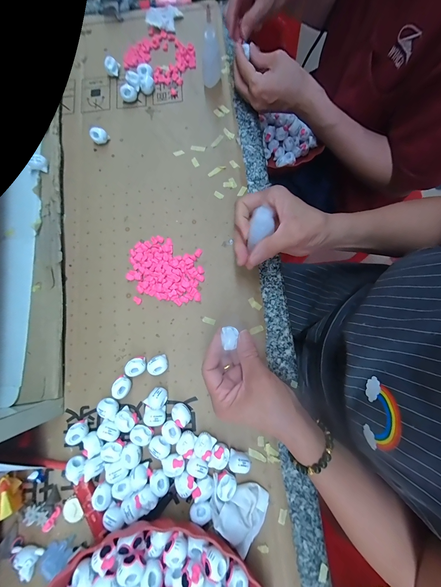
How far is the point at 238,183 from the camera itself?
0.347 meters

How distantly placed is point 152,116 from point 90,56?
17.4 centimetres

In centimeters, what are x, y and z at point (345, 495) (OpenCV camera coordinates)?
(12.6, 20.5, 23.9)

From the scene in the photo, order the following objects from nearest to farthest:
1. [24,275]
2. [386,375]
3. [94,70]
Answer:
[386,375] < [24,275] < [94,70]

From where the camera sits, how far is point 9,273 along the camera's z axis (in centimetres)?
32.8

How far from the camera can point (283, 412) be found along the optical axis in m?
0.227

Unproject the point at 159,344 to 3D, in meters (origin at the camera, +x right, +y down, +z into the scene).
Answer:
(-0.081, 0.068, 0.314)

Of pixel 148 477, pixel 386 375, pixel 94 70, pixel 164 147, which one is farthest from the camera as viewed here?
pixel 94 70

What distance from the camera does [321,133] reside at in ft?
1.203

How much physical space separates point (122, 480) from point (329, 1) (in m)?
0.771

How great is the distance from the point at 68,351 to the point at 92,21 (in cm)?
58.5

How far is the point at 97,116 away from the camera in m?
0.387

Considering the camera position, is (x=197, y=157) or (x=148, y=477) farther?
(x=197, y=157)

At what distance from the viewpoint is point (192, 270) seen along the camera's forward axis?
32.3cm

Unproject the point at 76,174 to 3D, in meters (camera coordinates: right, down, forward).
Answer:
(-0.224, -0.186, 0.369)

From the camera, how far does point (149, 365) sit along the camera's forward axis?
0.959 feet

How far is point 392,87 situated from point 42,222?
0.498 meters

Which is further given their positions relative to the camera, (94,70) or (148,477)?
(94,70)

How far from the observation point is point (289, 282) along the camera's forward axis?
0.421 metres

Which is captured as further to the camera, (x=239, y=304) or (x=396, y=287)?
(x=239, y=304)

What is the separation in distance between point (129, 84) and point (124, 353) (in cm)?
41.8

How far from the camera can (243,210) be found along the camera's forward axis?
25.7 centimetres

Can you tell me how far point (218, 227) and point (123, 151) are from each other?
0.199m
